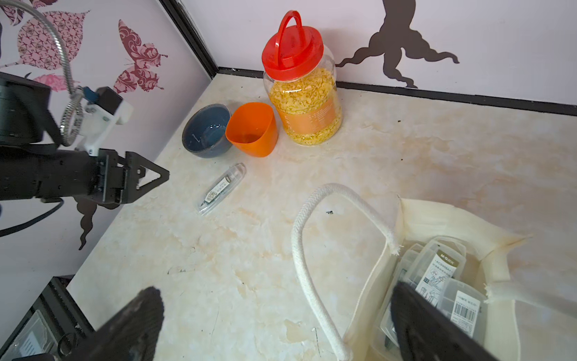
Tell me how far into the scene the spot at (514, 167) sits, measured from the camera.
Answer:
41.3 cm.
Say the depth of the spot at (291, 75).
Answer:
39.5 cm.
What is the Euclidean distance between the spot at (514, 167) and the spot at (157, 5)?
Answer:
89.8 cm.
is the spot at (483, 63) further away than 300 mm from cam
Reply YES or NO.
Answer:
YES.
